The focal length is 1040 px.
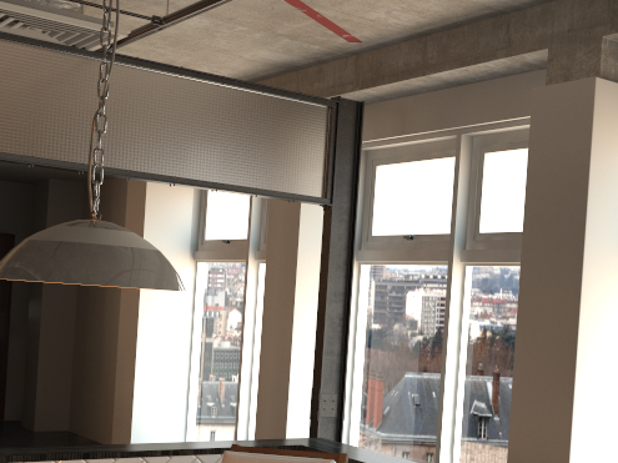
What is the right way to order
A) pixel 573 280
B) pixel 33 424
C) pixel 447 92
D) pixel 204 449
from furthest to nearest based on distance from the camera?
pixel 33 424 → pixel 447 92 → pixel 204 449 → pixel 573 280

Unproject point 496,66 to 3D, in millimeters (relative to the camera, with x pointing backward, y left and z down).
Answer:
(-5642, -990, -892)

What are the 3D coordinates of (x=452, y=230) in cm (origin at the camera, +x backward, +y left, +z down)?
(-630, -85, -2)

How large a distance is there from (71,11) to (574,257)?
8.23ft

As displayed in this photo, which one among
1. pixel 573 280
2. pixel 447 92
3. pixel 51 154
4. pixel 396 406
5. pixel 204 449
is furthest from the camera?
pixel 396 406

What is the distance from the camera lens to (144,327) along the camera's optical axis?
9598mm

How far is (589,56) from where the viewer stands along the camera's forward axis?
4.83m

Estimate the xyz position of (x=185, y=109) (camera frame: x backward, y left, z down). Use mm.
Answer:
(-5992, 605, -631)

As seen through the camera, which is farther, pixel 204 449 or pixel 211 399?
pixel 211 399

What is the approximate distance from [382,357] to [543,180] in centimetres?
242

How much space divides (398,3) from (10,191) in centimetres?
829

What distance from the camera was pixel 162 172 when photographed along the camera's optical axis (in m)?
5.92

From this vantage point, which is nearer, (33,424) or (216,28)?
(216,28)

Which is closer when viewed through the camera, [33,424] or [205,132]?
[205,132]

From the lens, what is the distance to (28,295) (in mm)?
13003

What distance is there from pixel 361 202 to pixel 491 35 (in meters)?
2.11

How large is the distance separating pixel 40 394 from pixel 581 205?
851cm

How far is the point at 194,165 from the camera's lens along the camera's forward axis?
6003 mm

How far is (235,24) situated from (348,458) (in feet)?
8.96

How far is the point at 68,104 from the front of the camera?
5.72 m

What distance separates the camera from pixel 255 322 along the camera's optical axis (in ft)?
28.7

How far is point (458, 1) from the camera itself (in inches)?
211

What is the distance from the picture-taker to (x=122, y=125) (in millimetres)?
5840
